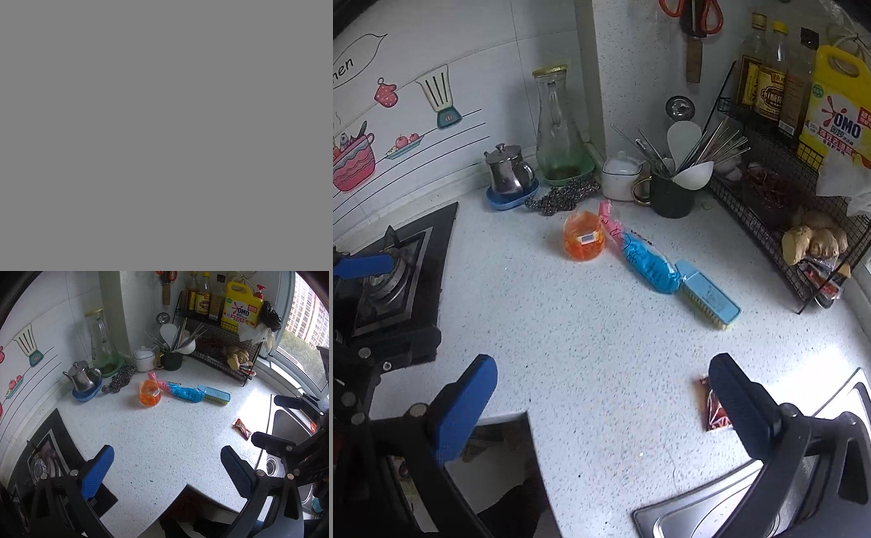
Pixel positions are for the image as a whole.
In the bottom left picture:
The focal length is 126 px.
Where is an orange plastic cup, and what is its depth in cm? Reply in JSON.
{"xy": [150, 394], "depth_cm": 33.4}
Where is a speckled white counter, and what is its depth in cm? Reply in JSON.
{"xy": [165, 435], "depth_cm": 32.2}
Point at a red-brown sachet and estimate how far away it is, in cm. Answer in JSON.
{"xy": [242, 428], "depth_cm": 32.0}
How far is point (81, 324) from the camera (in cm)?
30.8
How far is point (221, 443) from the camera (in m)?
0.306
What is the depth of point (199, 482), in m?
0.252
